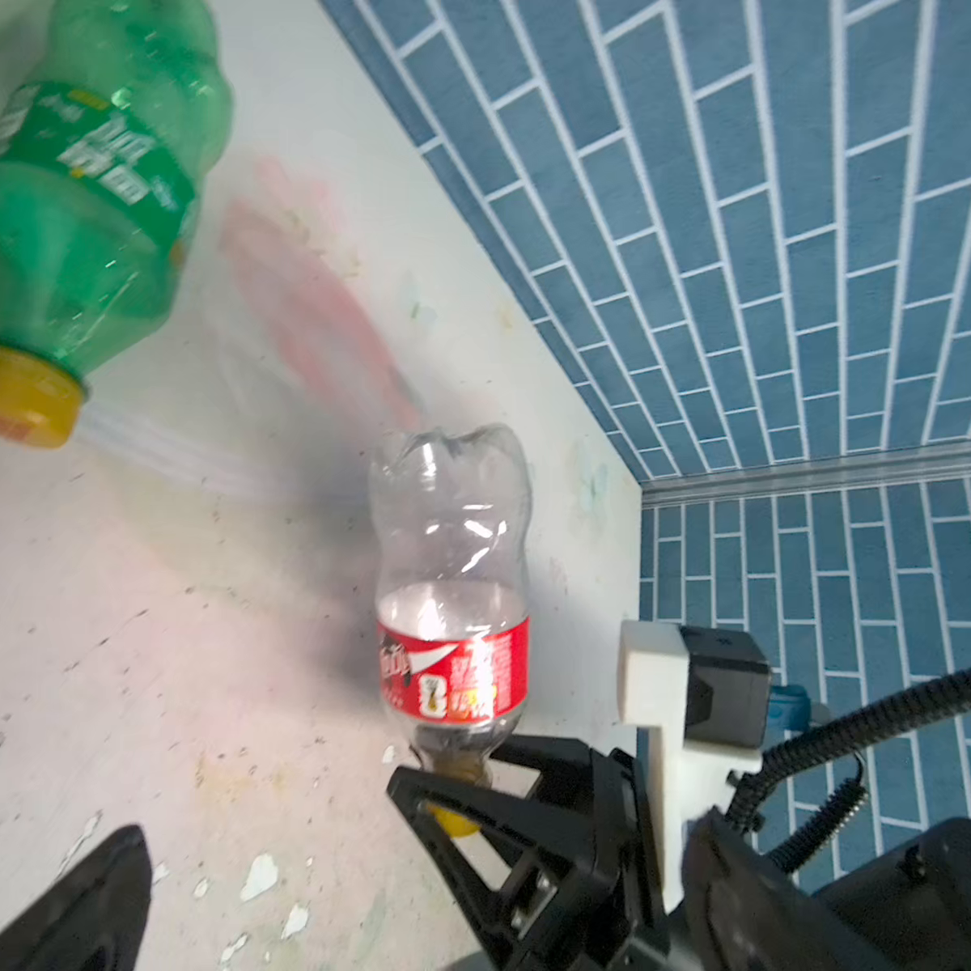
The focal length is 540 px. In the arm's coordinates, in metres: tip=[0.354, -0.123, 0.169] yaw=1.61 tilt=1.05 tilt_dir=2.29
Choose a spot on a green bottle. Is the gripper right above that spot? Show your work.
Green bottle: pixel (113, 126)
Going straight down, the gripper lands at: (27, 725)
Error right in the picture ≈ -0.009 m (as if seen from straight overhead; perspective puts the point's pixel right of the landing spot)
Error up in the picture ≈ 0.174 m
Picture right, in the arm's axes = (cos(yaw), sin(yaw)) = (cos(1.61), sin(1.61)) = (-0.039, 0.999)
Picture up, in the arm's axes = (-sin(yaw), cos(yaw)) = (-0.999, -0.039)
Move = error right × picture right + error up × picture up = -0.009 × (-0.039, 0.999) + 0.174 × (-0.999, -0.039) = (-0.173, -0.016) m
Target = tip + move = (0.354, -0.123) + (-0.173, -0.016) = (0.181, -0.139) m
Length of the move = √((-0.173)² + (-0.016)²) = 0.174 m
Lined up (within 0.02 m)? 0.174 ≥ 0.02, so no
